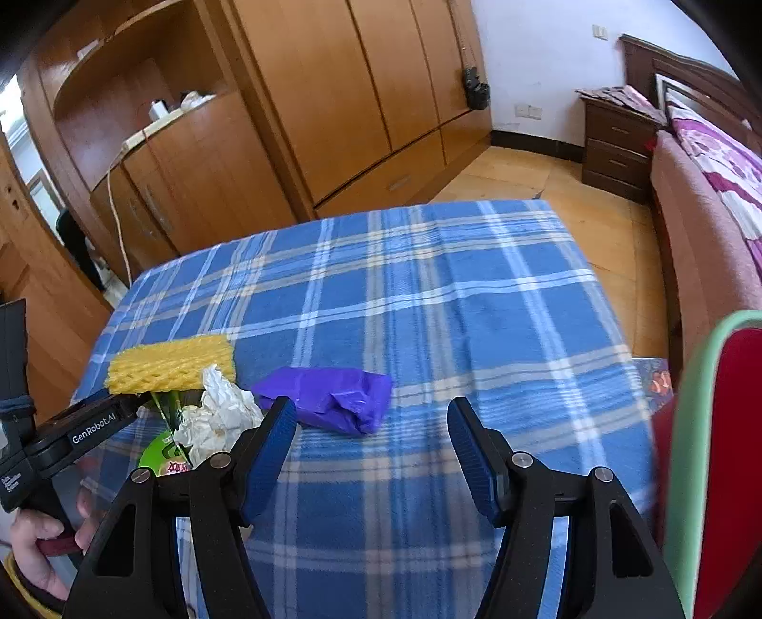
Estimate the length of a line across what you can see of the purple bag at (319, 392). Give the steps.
Actual size ~ 3.0 cm
Edge pixels: (312, 425), (325, 367)
Apparent size = sqrt((325 - 312)**2 + (425 - 367)**2) = 59 px
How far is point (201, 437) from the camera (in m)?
0.117
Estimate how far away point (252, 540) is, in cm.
11.4
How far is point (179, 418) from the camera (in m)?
0.143
